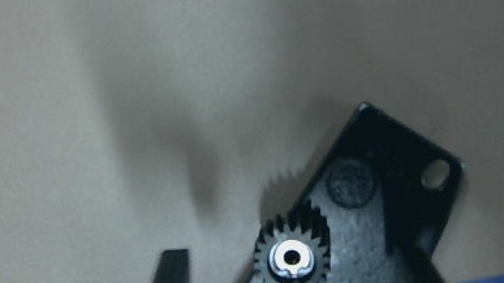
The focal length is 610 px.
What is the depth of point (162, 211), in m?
0.198
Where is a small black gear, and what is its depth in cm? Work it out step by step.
Pixel: (291, 256)
Endpoints: (255, 245), (328, 245)
Span in pixels = 328 - 255 = 73 px
True span ~ 2.2 cm
Distance from the camera = focal length * true span / span in pixels = 610 * 2.2 / 73 = 18.4 cm
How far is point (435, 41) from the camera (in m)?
0.181
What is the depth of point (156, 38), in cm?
19.0
